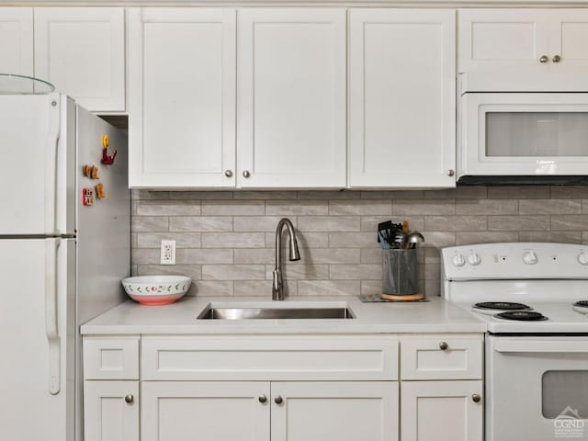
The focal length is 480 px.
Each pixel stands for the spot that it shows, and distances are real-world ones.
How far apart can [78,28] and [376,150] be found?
137cm

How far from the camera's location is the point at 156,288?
6.93ft

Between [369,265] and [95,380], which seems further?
[369,265]

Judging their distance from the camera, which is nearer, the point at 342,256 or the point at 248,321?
the point at 248,321

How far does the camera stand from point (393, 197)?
238 centimetres

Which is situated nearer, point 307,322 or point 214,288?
point 307,322

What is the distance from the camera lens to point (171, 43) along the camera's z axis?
6.72 ft

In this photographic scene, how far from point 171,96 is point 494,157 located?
4.59 ft

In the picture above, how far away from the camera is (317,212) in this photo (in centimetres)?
238

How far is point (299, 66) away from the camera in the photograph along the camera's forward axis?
205cm

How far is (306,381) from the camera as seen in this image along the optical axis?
1752mm

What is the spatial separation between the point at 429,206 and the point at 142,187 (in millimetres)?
1366

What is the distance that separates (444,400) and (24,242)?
1588 mm

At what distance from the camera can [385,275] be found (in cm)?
225

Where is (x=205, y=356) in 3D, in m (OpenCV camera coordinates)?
(-0.33, 0.50, 1.76)

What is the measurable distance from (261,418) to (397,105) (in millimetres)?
1374

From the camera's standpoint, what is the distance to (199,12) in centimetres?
205

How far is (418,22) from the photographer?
2.06 meters

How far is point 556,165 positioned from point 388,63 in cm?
83

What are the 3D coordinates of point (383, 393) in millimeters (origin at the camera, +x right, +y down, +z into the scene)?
(327, 632, 1752)

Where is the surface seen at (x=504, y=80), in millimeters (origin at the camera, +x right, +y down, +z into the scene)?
(890, -592, 2025)
